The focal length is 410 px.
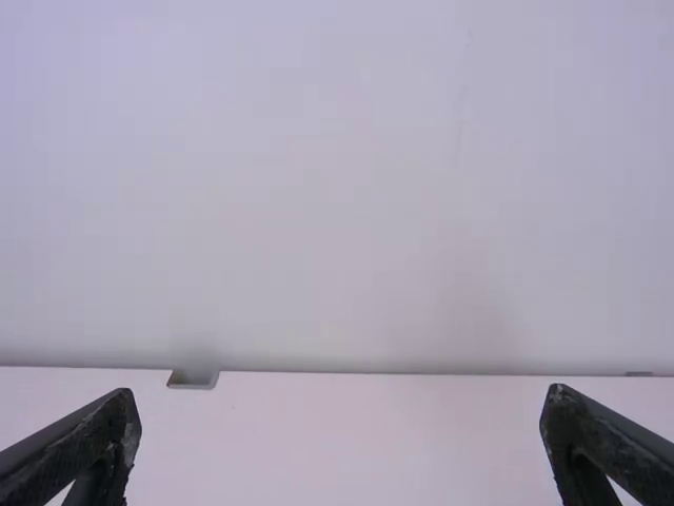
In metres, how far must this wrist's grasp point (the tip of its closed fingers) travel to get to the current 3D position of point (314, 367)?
0.489

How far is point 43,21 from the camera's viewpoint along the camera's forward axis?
40.6 cm

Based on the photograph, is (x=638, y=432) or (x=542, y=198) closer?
(x=638, y=432)

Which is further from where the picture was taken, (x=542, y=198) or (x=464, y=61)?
(x=542, y=198)

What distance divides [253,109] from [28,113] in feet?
0.816

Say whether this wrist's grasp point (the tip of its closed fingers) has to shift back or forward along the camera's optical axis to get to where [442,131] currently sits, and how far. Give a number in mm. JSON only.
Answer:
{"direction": "forward", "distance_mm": 329}

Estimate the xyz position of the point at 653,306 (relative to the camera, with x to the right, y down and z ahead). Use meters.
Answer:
(0.381, 0.058, 0.494)

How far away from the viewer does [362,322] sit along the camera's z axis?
53.1 centimetres

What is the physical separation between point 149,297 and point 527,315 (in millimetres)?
483

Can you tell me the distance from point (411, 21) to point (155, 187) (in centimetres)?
32.3

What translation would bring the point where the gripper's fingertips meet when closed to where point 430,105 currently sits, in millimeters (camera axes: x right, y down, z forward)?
(92, -188, 320)

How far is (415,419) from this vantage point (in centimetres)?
47.4

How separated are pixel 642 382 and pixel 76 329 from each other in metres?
0.748

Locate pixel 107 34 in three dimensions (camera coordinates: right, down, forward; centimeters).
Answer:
(-23.0, -22.3, 40.7)

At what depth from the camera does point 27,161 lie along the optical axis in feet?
1.535

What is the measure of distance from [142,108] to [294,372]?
0.377m

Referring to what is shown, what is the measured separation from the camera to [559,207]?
0.448m

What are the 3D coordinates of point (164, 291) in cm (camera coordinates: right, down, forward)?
(-22.4, 4.3, 53.2)

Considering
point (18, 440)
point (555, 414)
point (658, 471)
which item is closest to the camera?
point (658, 471)

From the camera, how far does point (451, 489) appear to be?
15.87 inches

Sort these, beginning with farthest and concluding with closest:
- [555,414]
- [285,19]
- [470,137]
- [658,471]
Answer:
[470,137]
[285,19]
[555,414]
[658,471]

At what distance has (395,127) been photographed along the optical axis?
42.5cm

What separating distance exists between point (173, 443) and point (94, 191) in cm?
30.2

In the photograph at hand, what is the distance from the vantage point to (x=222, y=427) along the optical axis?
1.553 ft

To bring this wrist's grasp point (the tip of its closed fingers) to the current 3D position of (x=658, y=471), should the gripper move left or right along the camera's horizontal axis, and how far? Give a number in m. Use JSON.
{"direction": "right", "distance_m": 0.047}

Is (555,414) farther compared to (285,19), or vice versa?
(285,19)

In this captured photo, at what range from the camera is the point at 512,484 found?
1.329 ft
